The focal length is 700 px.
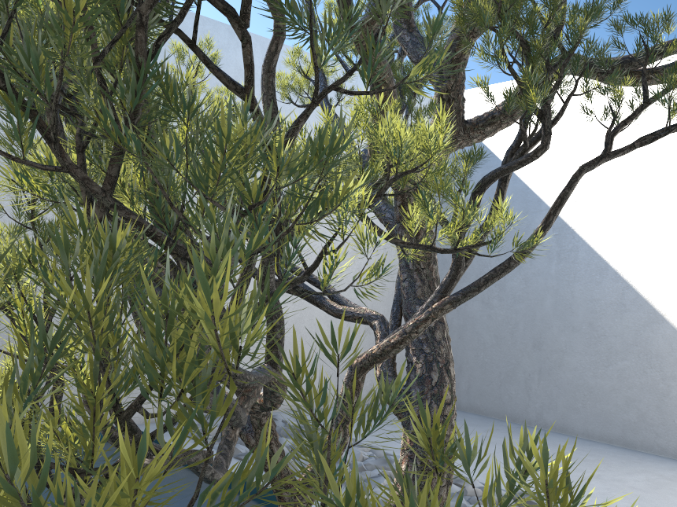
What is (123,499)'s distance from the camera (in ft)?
0.82

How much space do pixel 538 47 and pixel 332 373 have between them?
14.7 ft

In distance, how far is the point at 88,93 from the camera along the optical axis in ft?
1.64

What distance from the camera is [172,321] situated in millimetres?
261

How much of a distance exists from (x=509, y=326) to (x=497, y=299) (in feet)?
0.84

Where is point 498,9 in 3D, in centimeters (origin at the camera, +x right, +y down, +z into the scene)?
(30, -45, 132)

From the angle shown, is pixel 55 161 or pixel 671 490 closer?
pixel 55 161

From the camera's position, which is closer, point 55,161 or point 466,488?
point 55,161

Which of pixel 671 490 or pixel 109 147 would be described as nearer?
pixel 109 147

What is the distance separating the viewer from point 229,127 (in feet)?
1.24

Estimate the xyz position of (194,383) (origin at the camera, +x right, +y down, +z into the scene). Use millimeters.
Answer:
(-55, 50, 267)

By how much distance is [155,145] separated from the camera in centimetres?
39

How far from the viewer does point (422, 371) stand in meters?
1.97

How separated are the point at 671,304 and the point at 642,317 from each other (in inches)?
8.5

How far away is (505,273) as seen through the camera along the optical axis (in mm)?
1476

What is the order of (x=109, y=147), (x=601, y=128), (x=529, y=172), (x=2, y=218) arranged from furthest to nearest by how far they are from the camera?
(x=529, y=172) > (x=601, y=128) > (x=2, y=218) > (x=109, y=147)

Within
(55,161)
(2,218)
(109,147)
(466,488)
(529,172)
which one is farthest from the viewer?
(529,172)

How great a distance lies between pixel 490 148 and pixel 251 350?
2588 mm

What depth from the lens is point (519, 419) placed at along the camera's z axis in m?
5.39

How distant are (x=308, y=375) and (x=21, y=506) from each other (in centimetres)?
13

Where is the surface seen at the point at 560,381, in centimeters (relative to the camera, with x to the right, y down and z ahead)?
(167, 96, 515)

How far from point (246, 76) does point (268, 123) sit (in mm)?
50

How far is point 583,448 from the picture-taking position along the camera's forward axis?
4632mm
